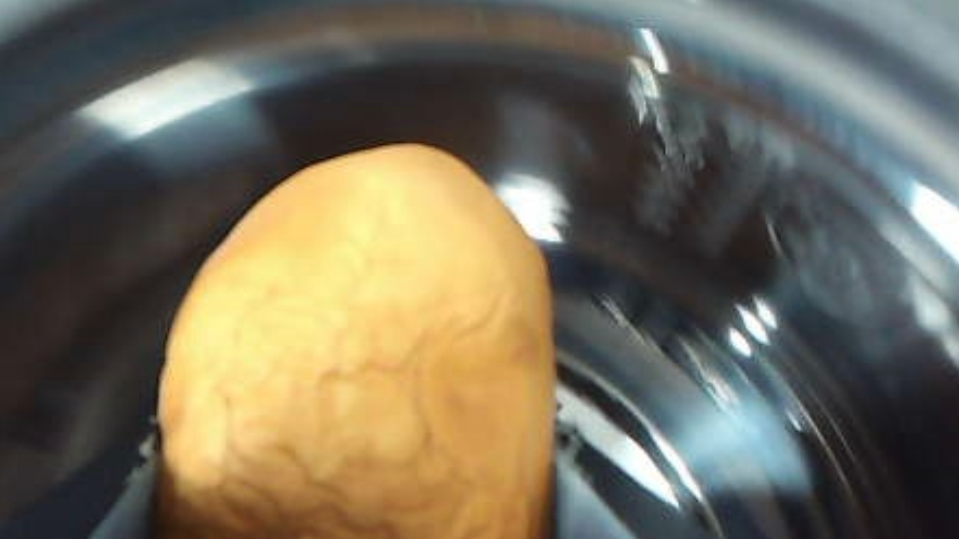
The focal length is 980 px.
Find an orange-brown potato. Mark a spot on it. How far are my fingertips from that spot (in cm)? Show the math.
Where the fingertips would meet: at (373, 491), depth ≈ 12.3 cm
Orange-brown potato: at (355, 529), depth ≈ 9.7 cm
Ahead = object depth - fingertip depth = 9.7 - 12.3 = -2.6 cm
Right of the fingertips ≈ -0.2 cm
Down from the fingertips ≈ -0.2 cm
Straight-line distance = sqrt(ahead^2 + right^2 + down^2) = sqrt((-2.6)^2 + (-0.2)^2 + (-0.2)^2) = 2.6 cm
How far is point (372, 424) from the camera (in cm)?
9.9
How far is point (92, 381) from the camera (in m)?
0.21
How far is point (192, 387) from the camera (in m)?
0.11
